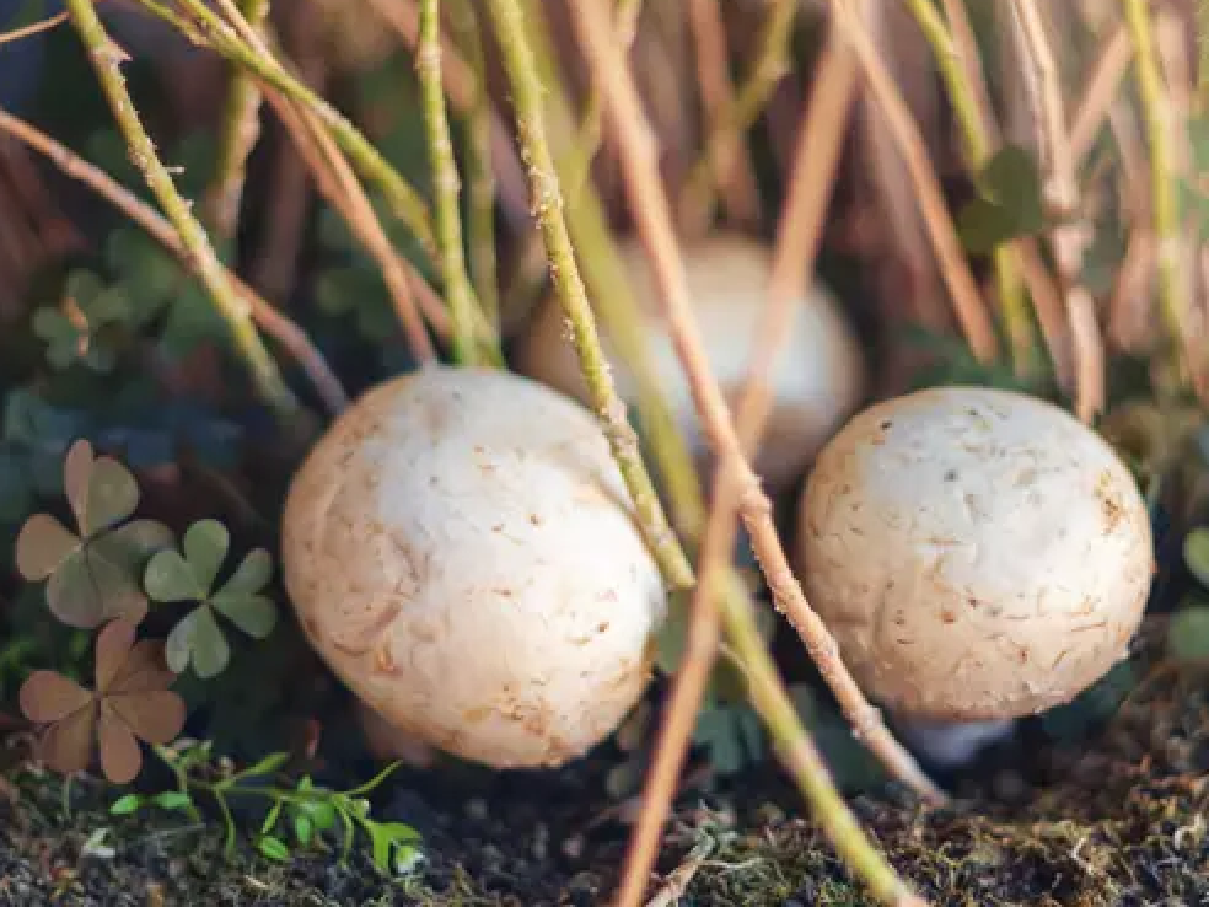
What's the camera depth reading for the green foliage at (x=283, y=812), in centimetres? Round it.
22 centimeters.
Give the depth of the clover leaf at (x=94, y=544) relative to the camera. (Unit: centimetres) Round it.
22 centimeters.
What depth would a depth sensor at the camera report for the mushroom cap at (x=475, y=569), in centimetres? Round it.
21 centimeters.
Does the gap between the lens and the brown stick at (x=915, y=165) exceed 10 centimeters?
Yes.
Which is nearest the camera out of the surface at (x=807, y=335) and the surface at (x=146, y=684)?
The surface at (x=146, y=684).
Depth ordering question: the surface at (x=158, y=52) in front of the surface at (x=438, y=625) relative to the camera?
No.
